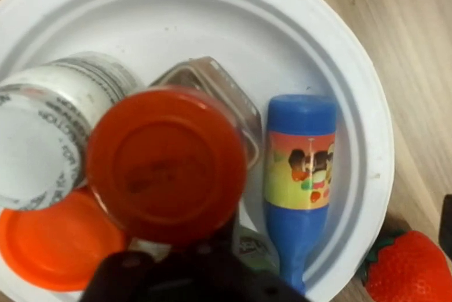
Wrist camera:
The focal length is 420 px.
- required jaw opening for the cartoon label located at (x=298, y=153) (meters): 0.031
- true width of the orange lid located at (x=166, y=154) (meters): 0.045
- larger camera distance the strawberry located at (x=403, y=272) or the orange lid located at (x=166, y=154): strawberry
